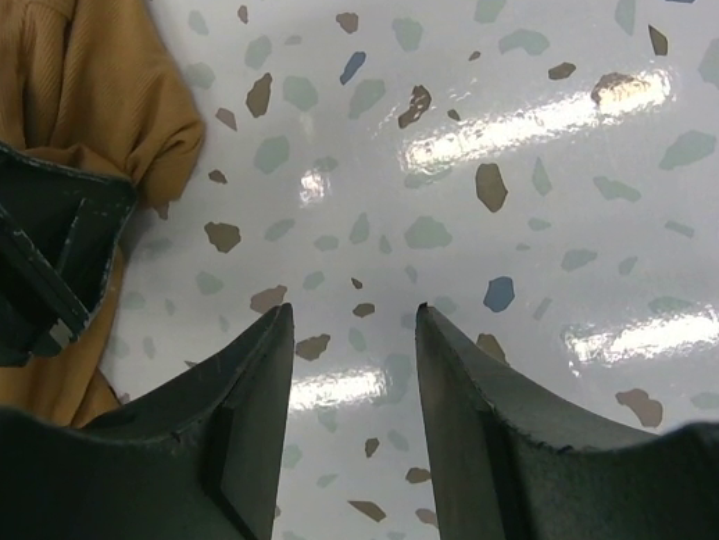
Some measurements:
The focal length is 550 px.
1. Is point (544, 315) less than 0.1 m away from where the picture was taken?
no
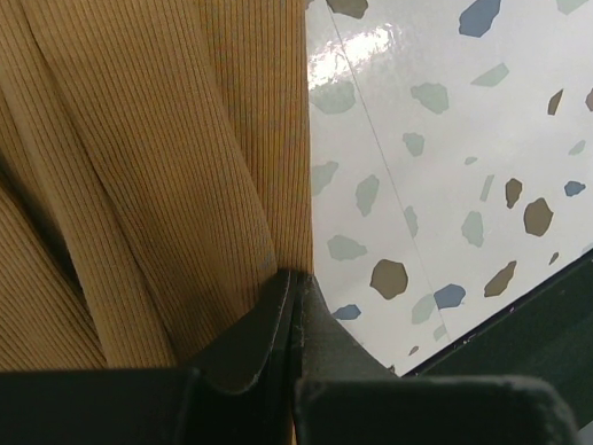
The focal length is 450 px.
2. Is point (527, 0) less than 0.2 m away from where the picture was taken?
yes
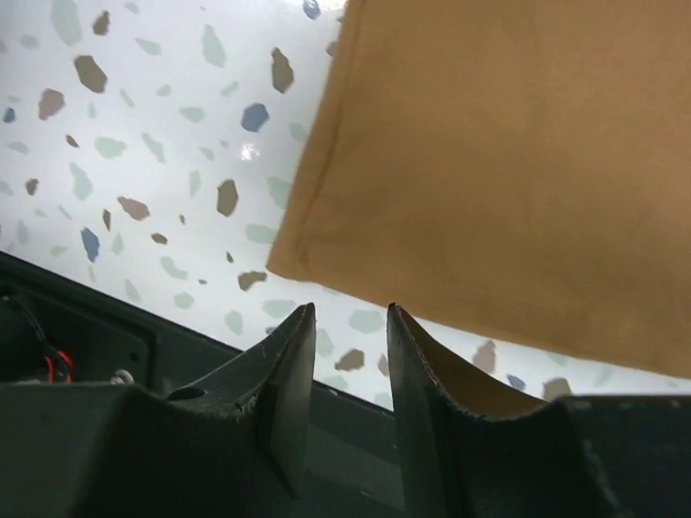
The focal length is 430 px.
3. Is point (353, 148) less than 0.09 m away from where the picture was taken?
no
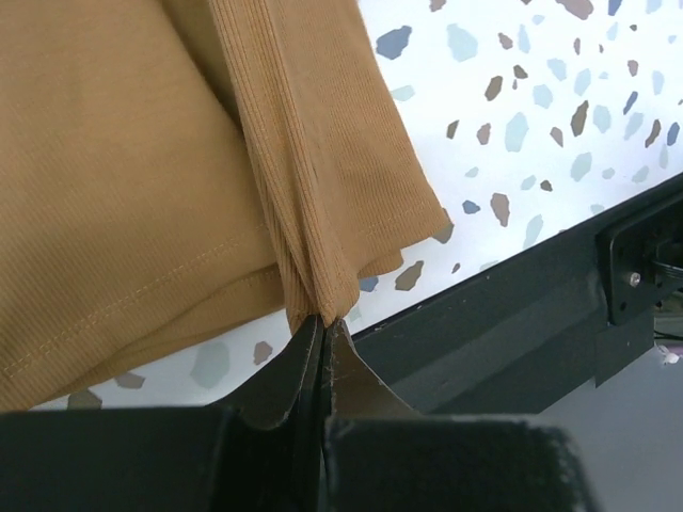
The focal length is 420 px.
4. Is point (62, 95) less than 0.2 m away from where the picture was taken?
yes
